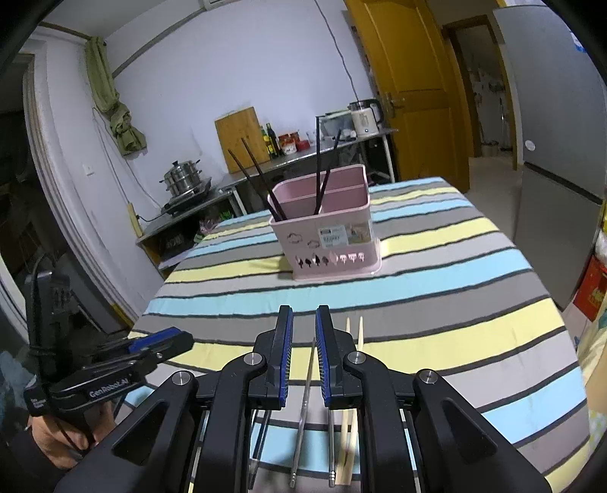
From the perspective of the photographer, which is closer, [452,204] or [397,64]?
[452,204]

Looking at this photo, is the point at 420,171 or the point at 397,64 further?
the point at 420,171

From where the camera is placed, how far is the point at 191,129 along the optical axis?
1.417m

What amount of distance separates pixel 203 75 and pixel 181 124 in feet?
1.366

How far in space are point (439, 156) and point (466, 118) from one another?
155.0 cm

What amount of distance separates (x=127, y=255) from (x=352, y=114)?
1.634 metres

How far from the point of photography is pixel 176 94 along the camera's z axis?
4.120ft

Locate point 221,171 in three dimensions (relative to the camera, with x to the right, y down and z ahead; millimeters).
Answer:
(-611, -628, 1619)

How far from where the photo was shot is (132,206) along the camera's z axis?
1.187 metres

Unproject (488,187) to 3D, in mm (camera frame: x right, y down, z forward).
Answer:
(1851, -670, 1700)

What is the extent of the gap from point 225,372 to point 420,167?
6.155 ft

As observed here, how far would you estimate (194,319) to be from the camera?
37.3 cm

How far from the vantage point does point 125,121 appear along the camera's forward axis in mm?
1118

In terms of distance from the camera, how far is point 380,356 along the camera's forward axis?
0.733 ft

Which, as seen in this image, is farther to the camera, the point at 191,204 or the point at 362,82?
the point at 362,82

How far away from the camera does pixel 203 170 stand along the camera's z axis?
1.584 meters

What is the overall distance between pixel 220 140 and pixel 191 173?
15.01 inches

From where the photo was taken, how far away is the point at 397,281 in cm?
30.1

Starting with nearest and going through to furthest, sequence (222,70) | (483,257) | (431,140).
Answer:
(483,257)
(222,70)
(431,140)

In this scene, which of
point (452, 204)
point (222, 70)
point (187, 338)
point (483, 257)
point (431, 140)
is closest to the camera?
point (187, 338)

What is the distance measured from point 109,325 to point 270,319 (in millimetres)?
1665

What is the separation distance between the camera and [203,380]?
0.070 m

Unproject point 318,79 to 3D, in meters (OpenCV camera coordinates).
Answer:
(0.127, -1.325, 1.402)
